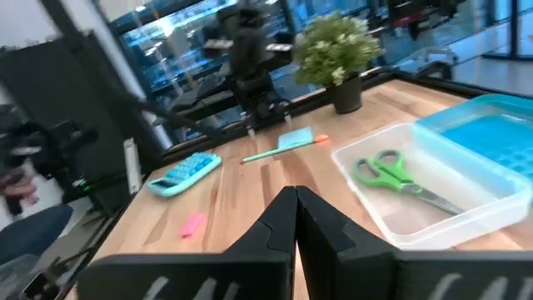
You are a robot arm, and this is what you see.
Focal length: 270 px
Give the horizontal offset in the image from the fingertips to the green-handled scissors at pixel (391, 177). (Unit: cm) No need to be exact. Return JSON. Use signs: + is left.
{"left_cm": -15}

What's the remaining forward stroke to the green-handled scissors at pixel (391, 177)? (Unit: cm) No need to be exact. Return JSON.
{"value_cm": 23}

